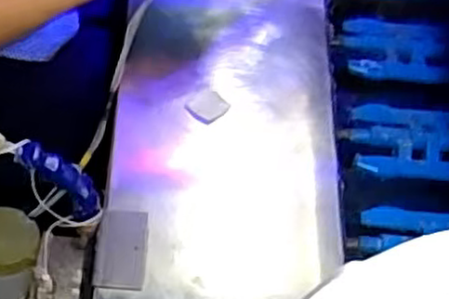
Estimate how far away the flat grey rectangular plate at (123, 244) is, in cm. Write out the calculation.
Edges: (124, 210), (117, 290)
Physical size: about 7.8 cm
Size in pixels = sqrt((124 - 117)^2 + (290 - 210)^2) = 80 px
Focal length: about 720 px
Distance = focal length * physical size / size in pixels = 720 * 7.8 / 80 = 70.2 cm
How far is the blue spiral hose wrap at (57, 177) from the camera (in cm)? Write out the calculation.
Edges: (14, 159), (101, 208)
Physical size: about 9.1 cm
Size in pixels = sqrt((101 - 14)^2 + (208 - 159)^2) = 100 px
Distance = focal length * physical size / size in pixels = 720 * 9.1 / 100 = 65.5 cm
